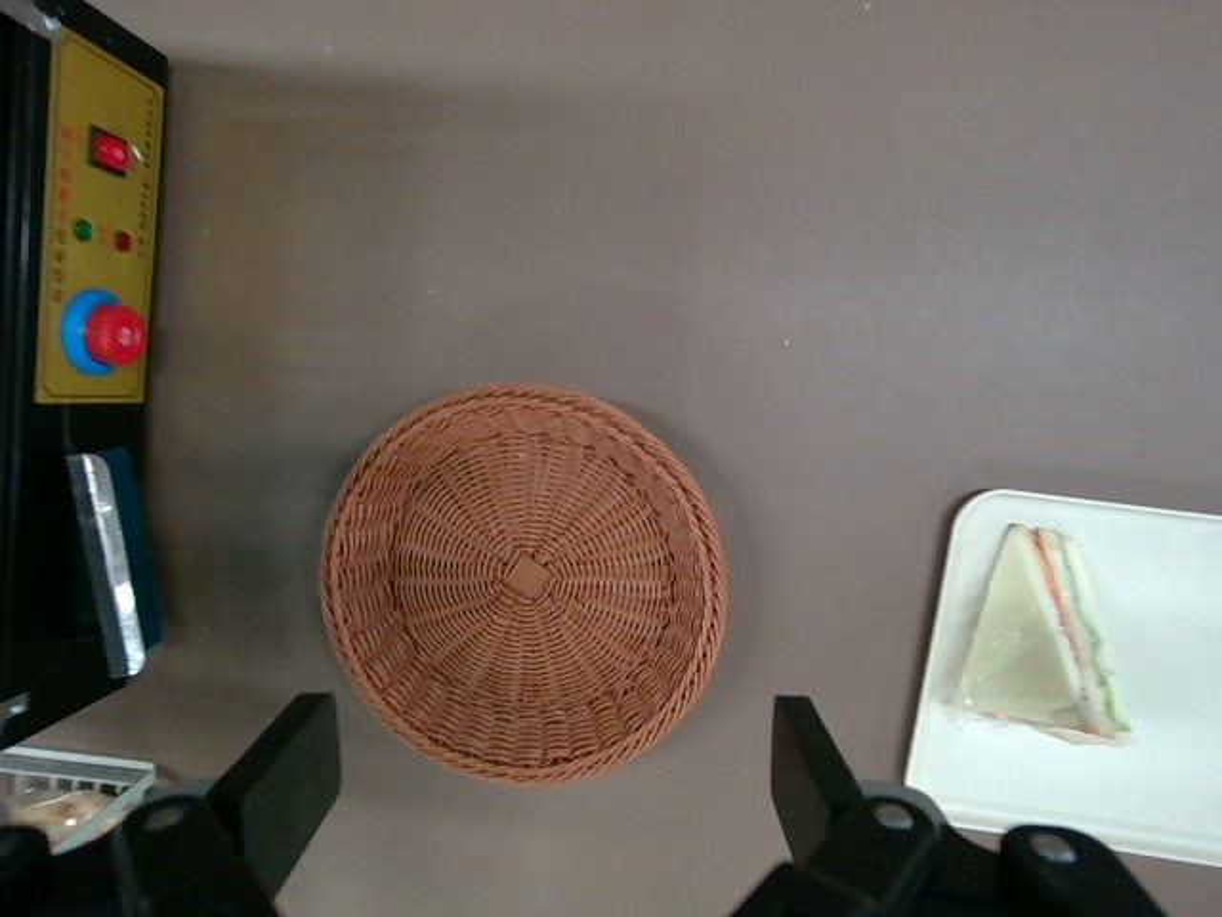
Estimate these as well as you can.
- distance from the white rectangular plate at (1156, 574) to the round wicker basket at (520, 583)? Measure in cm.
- 47.0 cm
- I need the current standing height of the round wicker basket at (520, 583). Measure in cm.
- 6.0 cm
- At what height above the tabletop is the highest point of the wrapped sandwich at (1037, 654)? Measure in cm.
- 10.5 cm
